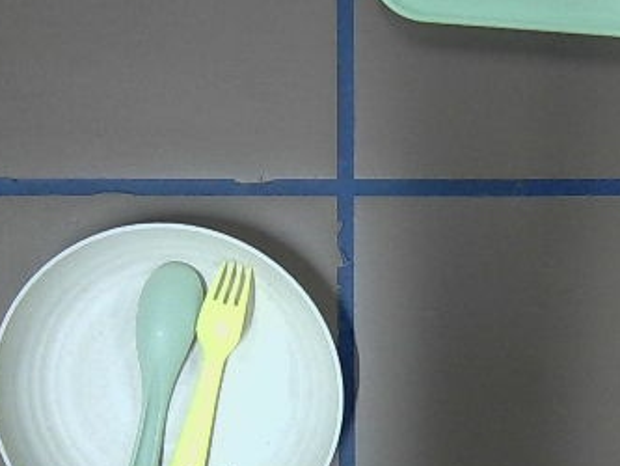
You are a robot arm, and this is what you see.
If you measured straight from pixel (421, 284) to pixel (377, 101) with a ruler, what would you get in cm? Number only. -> 10.7
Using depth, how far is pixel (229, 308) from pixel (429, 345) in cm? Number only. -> 11.6
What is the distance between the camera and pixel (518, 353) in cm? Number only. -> 49.6
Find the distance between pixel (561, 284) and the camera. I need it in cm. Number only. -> 48.9
